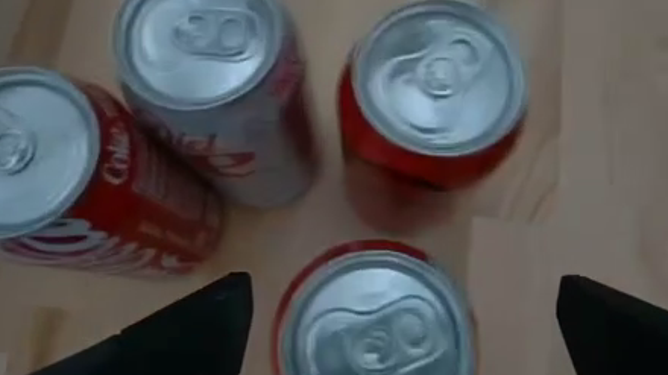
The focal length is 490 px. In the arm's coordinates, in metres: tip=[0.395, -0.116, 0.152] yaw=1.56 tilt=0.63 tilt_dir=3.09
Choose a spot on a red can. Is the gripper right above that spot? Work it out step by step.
Red can: pixel (375, 345)
Where the gripper would land: (394, 314)
Error right in the image ≈ -0.006 m
Error up in the image ≈ -0.009 m
Image right, in the arm's axes = (cos(yaw), sin(yaw)) = (cos(1.56), sin(1.56)) = (0.011, 1.000)
Image up, in the arm's axes = (-sin(yaw), cos(yaw)) = (-1.000, 0.011)
Move = error right * image right + error up * image up = -0.006 * (0.011, 1.000) + (-0.009) * (-1.000, 0.011) = (0.009, -0.006) m
Target = tip + move = (0.395, -0.116) + (0.009, -0.006) = (0.404, -0.122) m
Length of the move = sqrt(0.009^2 + (-0.006)^2) = 0.011 m
Lined up (within 0.02 m)? 0.011 < 0.02, so yes
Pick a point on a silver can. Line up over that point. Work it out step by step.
Silver can: pixel (213, 75)
Where the gripper would land: (394, 314)
Error right in the image ≈ -0.058 m
Error up in the image ≈ 0.076 m
Image right, in the arm's axes = (cos(yaw), sin(yaw)) = (cos(1.56), sin(1.56)) = (0.011, 1.000)
Image up, in the arm's axes = (-sin(yaw), cos(yaw)) = (-1.000, 0.011)
Move = error right * image right + error up * image up = -0.058 * (0.011, 1.000) + 0.076 * (-1.000, 0.011) = (-0.077, -0.057) m
Target = tip + move = (0.395, -0.116) + (-0.077, -0.057) = (0.318, -0.173) m
Length of the move = sqrt((-0.077)^2 + (-0.057)^2) = 0.096 m
Lined up to begin with (within 0.02 m)? 0.096 >= 0.02, so no
